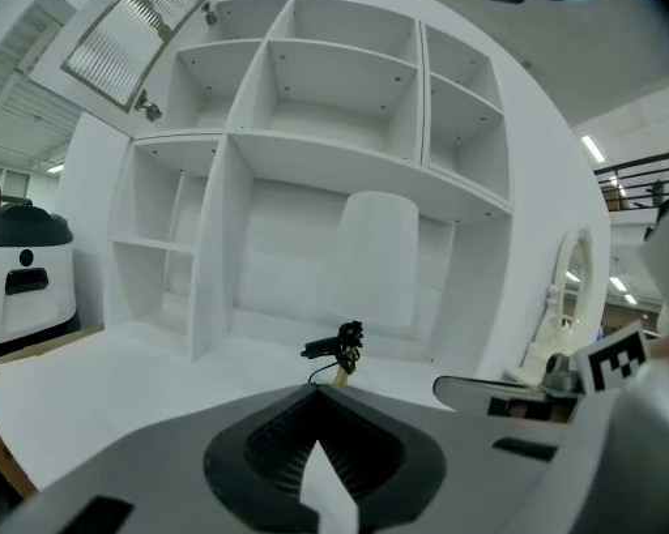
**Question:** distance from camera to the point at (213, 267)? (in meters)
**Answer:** I'd estimate 0.417 m.

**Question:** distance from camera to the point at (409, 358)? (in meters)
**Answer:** I'd estimate 0.665 m.

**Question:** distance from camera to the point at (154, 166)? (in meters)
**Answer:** I'd estimate 0.413 m.

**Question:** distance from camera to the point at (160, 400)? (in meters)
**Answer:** I'd estimate 0.220 m.

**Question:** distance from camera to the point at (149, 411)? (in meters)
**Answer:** I'd estimate 0.188 m.

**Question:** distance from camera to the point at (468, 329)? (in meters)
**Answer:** I'd estimate 0.518 m.

